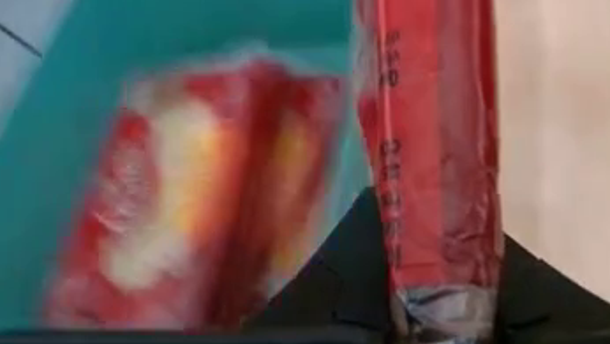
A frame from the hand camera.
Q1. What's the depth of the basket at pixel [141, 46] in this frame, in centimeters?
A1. 39.4 cm

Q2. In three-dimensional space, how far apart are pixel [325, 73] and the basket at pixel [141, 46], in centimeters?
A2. 12.7 cm

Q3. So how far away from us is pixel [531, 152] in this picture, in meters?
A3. 0.314 m

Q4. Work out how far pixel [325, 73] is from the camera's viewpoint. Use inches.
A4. 15.0 in

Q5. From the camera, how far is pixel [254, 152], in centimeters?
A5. 33.2 cm

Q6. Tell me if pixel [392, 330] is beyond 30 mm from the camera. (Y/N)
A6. Y

